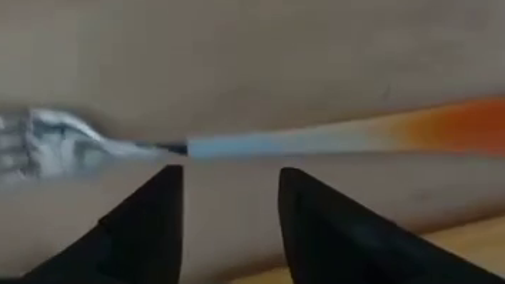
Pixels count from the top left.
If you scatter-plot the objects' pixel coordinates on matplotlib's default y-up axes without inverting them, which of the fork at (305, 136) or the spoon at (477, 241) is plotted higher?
the spoon
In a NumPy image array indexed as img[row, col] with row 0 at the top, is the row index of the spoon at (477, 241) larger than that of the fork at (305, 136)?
yes
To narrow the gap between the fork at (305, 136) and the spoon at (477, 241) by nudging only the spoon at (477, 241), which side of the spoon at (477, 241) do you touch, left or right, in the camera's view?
right
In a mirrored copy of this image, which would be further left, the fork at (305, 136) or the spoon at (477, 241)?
the spoon
